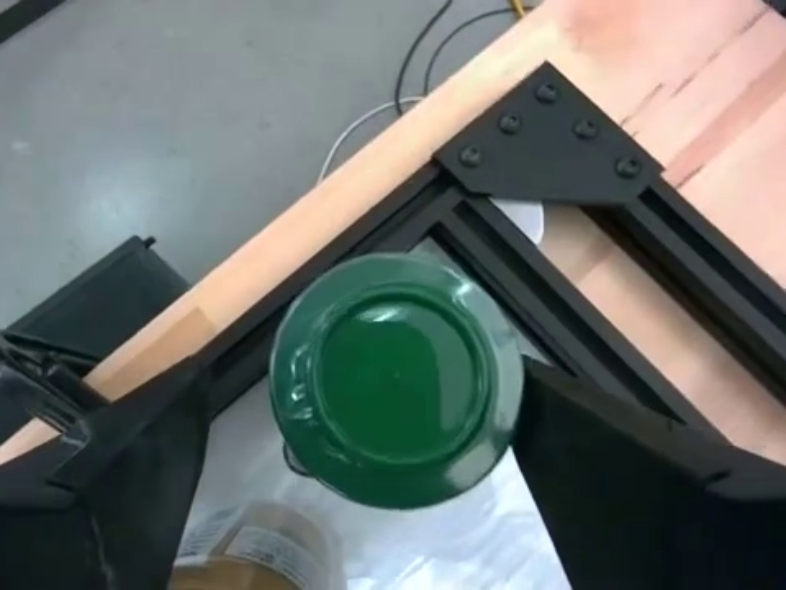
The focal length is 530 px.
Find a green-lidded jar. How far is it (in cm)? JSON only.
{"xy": [395, 359], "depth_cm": 9.8}
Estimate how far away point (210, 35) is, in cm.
120.7
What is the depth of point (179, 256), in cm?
109.3
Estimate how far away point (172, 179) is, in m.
1.131
